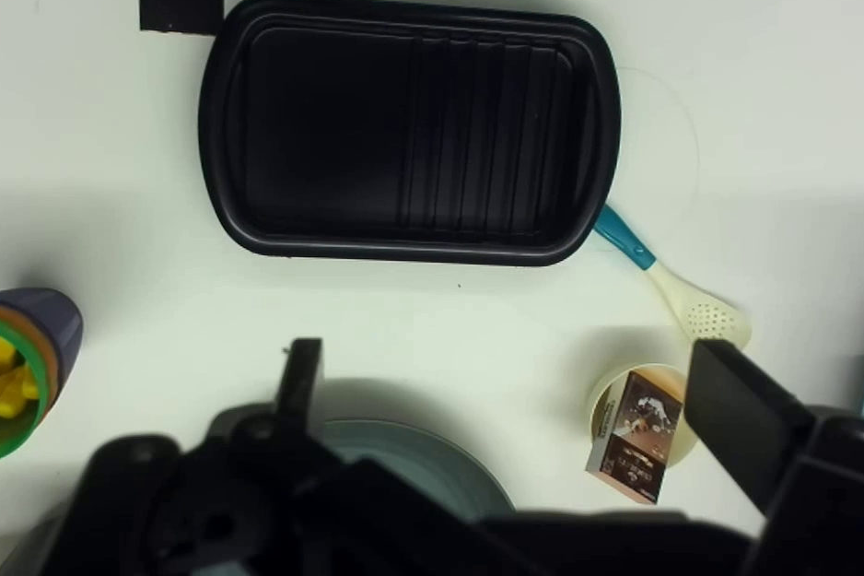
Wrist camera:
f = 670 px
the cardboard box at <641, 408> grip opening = 5.1 centimeters.
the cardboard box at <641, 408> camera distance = 46.7 centimeters.
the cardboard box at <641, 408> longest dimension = 8.8 centimeters.
